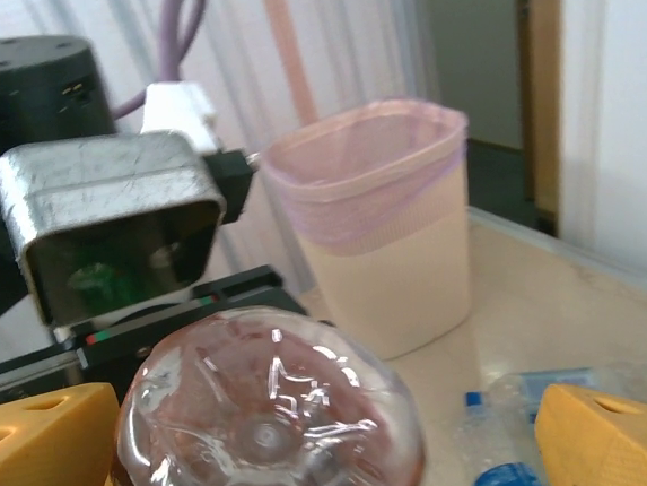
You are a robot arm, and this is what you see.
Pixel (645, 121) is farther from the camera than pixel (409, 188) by 12.0cm.
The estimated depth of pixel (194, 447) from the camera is 7.3cm.
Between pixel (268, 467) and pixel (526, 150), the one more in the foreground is pixel (268, 467).
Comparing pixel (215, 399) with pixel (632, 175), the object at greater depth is pixel (632, 175).
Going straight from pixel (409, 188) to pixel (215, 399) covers 45.1cm.
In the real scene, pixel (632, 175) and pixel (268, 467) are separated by 79.0cm, point to point.
